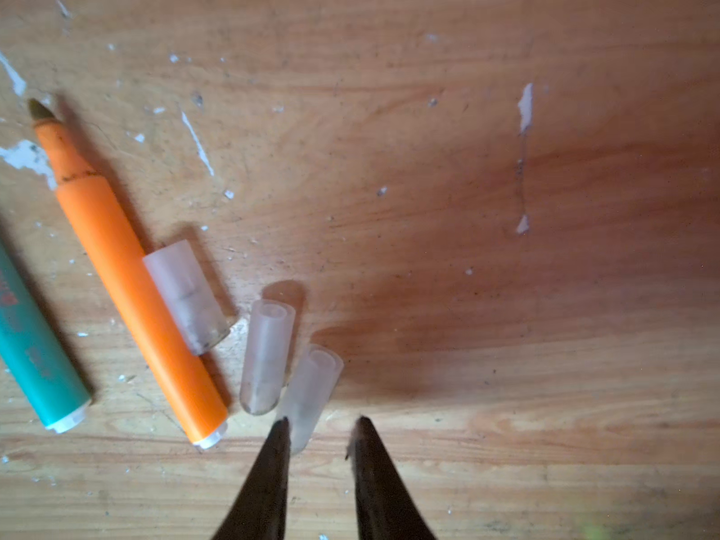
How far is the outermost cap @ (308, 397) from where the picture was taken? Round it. 0.11 meters
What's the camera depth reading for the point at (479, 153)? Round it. 0.10 meters
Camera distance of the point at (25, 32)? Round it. 0.08 meters
